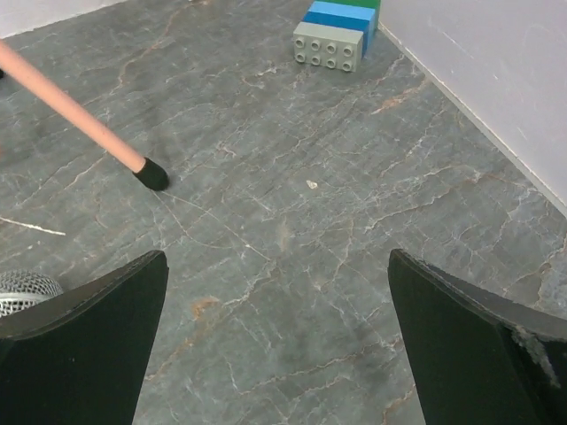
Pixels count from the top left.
### Farther one, pixel (340,50) or pixel (261,189)?
a: pixel (340,50) b: pixel (261,189)
a: pixel (340,50)

### How far into the scene is pixel (132,269), counting from the camera?
a: 11.8 centimetres b: 22.4 centimetres
a: 11.8 centimetres

### Say the depth of pixel (400,183).
a: 18.5 centimetres b: 11.6 centimetres c: 7.2 centimetres d: 29.5 centimetres
d: 29.5 centimetres

### Which one is closer to the lens, pixel (221,371) or pixel (454,157), in this image?
a: pixel (221,371) b: pixel (454,157)
a: pixel (221,371)

### What depth does the camera see pixel (547,199) at?
a: 27.6 centimetres b: 13.1 centimetres
a: 27.6 centimetres

### How far do you reckon pixel (132,269) is from pixel (454,157)?
a: 43.5 centimetres b: 26.9 centimetres
b: 26.9 centimetres

